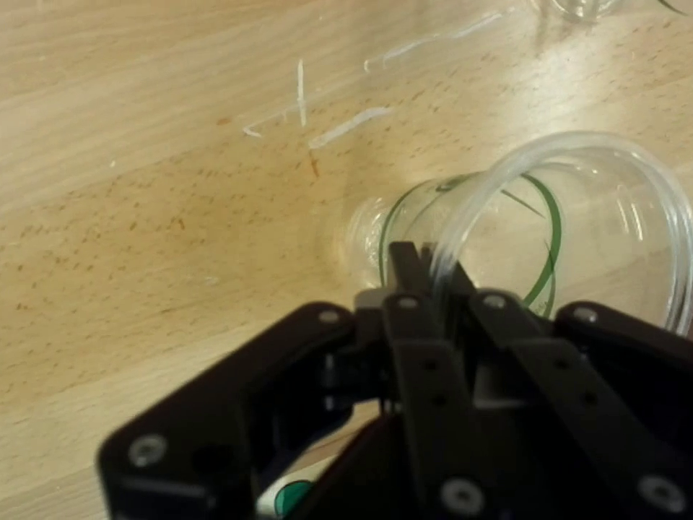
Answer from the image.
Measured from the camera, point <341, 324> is 11.6 cm away.
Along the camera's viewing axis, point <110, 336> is 24.8 cm out.
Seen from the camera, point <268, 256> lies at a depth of 25.2 cm.
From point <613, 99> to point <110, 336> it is 27.0 cm.
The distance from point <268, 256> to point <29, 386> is 12.8 cm.
